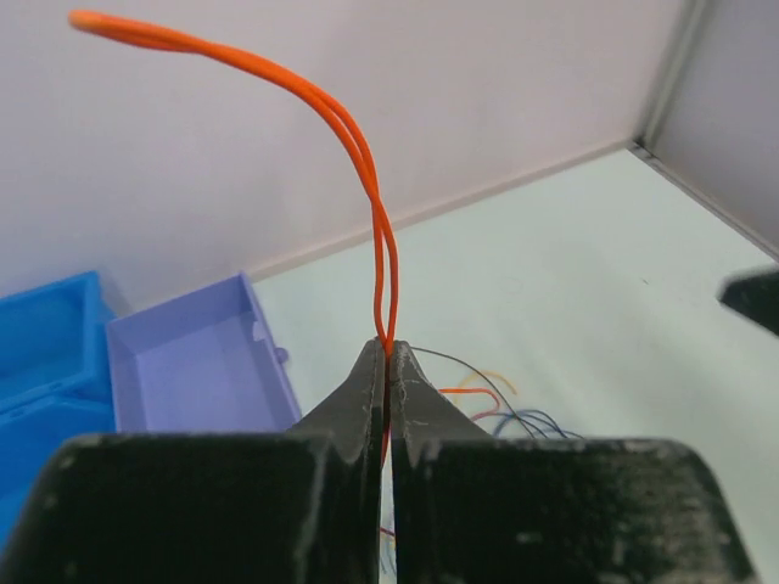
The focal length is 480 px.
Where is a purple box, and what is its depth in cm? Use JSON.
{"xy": [196, 359], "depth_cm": 58.2}
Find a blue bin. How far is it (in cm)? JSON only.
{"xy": [71, 394], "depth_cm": 45.4}
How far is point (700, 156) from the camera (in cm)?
75.0
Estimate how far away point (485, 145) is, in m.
0.698
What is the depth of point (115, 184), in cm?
51.6
